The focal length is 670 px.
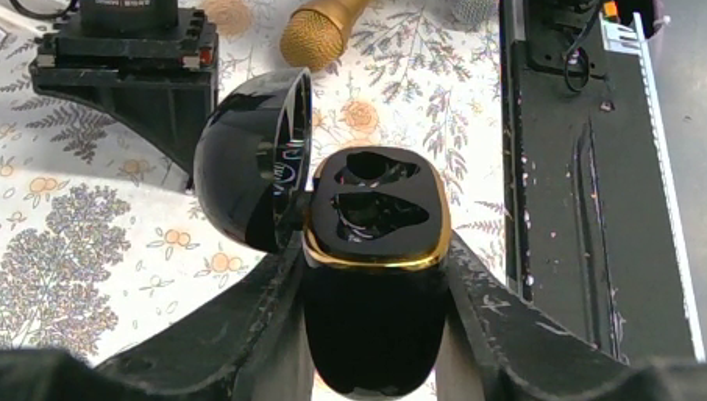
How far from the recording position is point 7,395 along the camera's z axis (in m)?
0.034

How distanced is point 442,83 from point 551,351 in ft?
1.580

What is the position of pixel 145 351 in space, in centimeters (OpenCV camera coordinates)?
(-2.5, 1.8, 8.3)

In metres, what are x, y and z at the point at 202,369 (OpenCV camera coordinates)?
(-0.016, 0.018, 0.074)

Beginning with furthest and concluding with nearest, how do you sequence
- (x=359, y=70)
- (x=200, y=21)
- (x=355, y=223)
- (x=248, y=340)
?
(x=359, y=70), (x=200, y=21), (x=355, y=223), (x=248, y=340)

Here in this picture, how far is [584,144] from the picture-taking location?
0.536 m

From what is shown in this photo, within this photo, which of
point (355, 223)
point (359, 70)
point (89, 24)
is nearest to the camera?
point (355, 223)

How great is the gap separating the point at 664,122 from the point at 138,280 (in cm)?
43.9

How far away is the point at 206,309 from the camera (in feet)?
0.320

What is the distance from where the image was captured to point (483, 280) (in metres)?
0.110

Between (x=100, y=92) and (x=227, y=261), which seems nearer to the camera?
(x=100, y=92)

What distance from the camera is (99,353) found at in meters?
0.413

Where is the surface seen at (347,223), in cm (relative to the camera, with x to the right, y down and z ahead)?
(-0.1, 0.4, 11.3)

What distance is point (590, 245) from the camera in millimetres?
496

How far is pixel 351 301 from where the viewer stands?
0.107 m

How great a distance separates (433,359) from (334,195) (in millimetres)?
33

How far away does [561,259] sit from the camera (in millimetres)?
486

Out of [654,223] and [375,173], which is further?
[654,223]

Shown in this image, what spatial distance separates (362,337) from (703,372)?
0.079 m

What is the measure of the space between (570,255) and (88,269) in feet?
1.086

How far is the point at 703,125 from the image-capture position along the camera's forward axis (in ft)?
1.854

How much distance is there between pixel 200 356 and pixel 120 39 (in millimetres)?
345

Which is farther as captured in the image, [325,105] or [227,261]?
[325,105]
